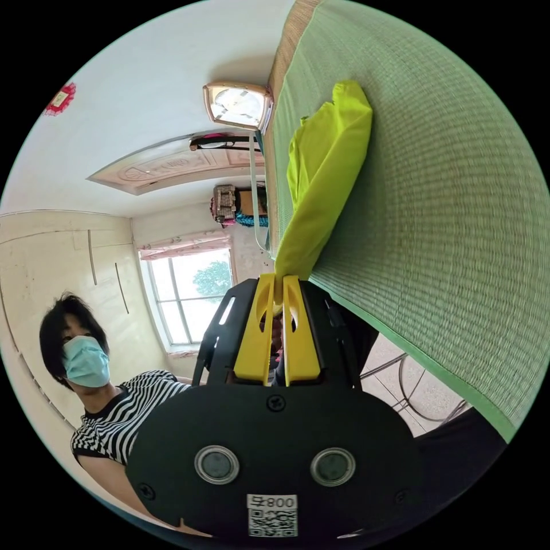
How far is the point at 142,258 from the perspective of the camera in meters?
2.682

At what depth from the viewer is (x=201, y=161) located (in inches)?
53.22

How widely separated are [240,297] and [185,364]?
493.3 centimetres

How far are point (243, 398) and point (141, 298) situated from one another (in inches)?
167.16

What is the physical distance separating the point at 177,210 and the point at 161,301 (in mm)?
2203

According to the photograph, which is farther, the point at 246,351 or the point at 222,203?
the point at 222,203

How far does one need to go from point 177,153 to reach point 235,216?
1.315 m

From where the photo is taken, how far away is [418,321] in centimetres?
11.2

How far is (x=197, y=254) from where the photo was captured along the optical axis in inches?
121.70

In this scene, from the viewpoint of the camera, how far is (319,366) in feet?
0.202

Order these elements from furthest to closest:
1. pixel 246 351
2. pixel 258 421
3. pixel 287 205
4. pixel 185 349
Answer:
pixel 185 349, pixel 287 205, pixel 246 351, pixel 258 421

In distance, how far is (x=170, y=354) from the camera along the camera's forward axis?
347.2 centimetres

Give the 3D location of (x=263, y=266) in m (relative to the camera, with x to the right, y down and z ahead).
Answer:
(-0.274, -0.245, 3.264)

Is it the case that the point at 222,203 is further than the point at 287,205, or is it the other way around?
the point at 222,203

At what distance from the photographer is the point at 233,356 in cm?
6.5

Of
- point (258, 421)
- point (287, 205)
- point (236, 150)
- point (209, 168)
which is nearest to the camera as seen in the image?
point (258, 421)

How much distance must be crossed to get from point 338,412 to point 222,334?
6.1cm

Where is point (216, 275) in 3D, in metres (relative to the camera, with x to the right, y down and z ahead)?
(-1.296, -0.073, 3.304)

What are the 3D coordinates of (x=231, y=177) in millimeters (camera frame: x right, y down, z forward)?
(-597, -1326, 1817)

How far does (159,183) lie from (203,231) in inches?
51.54

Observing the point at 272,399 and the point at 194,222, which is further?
the point at 194,222

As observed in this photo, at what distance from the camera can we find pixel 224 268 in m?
3.273

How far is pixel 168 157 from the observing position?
105.0 centimetres
